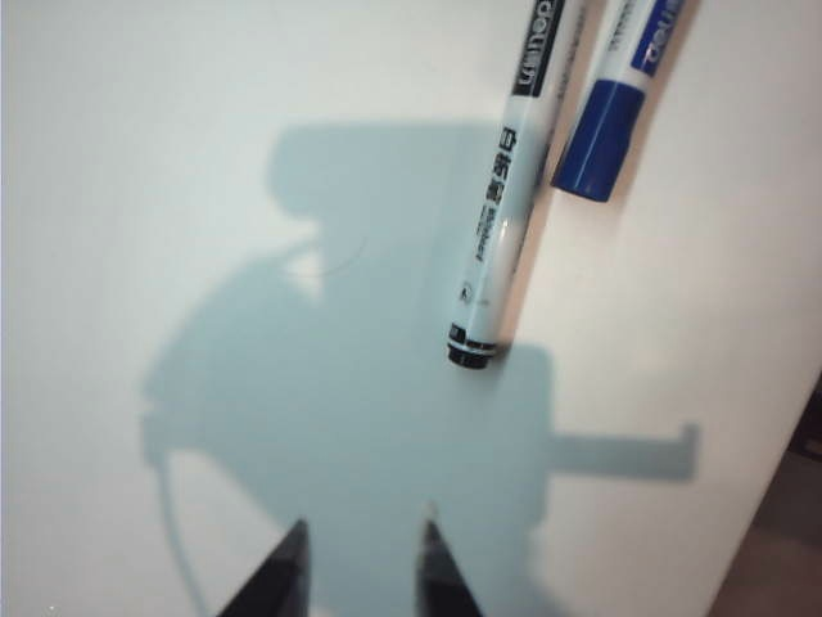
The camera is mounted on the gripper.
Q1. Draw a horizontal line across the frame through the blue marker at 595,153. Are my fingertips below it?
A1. Yes.

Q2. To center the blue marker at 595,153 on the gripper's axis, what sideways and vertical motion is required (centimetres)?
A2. Move the gripper 5.6 centimetres to the right and 3.9 centimetres up.

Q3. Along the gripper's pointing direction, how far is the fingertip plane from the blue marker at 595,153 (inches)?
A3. Close to 3.9 inches.

